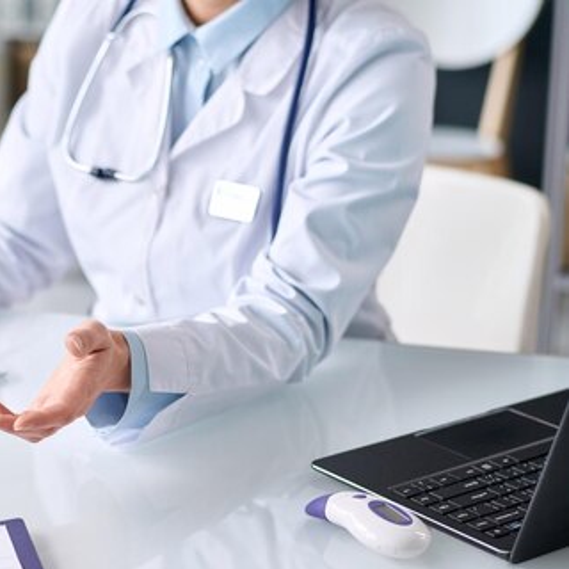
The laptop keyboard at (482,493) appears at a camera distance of 1.72 m.
